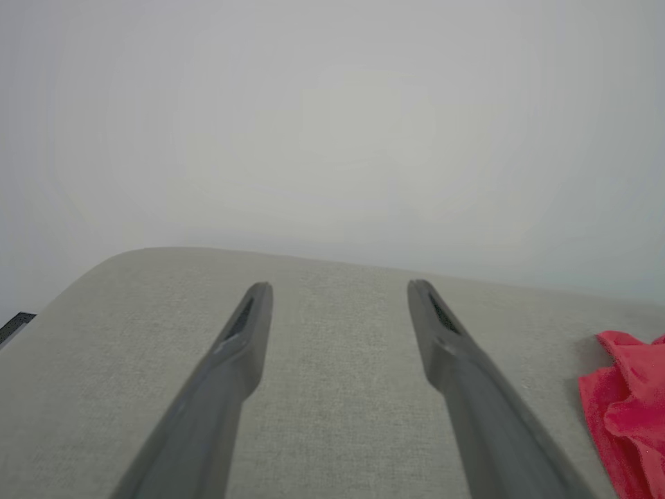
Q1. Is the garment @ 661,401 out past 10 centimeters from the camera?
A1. yes

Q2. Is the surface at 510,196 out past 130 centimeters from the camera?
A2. no

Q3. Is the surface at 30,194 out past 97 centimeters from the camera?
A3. no

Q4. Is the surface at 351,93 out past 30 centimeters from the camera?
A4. yes

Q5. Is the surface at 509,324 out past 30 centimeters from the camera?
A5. yes

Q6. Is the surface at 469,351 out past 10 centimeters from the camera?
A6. no

